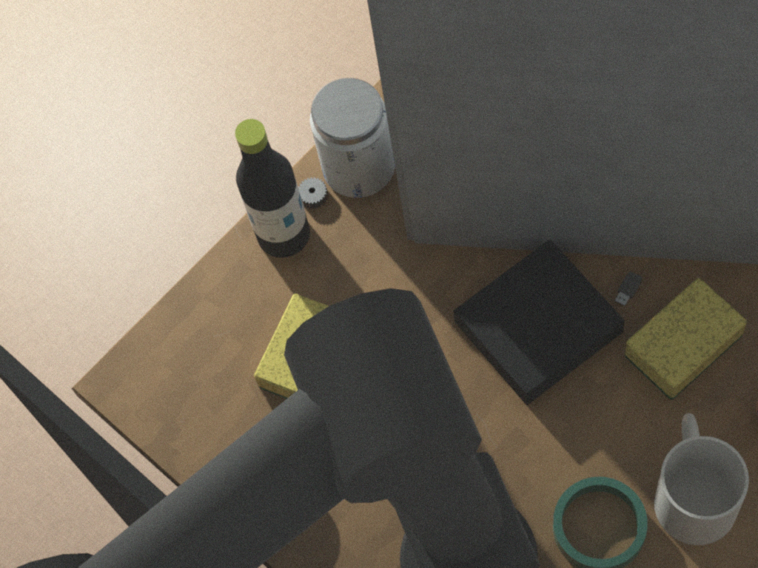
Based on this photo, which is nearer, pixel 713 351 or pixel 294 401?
pixel 294 401

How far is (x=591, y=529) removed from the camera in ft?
5.384

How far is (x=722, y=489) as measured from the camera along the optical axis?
64.62 inches

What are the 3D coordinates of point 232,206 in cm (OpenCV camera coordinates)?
(-22.5, -11.9, 250.4)

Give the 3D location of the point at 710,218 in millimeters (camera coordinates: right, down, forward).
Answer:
(337, -67, 1654)

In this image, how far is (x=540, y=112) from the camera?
149.4cm

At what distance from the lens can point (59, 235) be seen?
2.510m

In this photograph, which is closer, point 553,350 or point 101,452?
point 101,452

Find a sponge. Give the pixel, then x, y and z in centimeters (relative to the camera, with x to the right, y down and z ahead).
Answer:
(685, 338), at (31.5, 5.6, 167.2)

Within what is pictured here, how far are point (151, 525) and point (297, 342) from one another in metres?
0.163

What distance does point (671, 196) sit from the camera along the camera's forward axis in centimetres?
161.8

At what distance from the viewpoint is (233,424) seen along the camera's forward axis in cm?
172.0

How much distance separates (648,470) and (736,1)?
1.810ft

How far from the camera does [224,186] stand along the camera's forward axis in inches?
99.17

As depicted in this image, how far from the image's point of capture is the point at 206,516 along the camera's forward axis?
1.111 m

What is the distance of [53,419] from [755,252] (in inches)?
29.31

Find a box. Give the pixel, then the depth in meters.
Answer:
[538,322], 1.698 meters

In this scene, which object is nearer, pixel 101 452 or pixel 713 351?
pixel 101 452

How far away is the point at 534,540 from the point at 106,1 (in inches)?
55.96
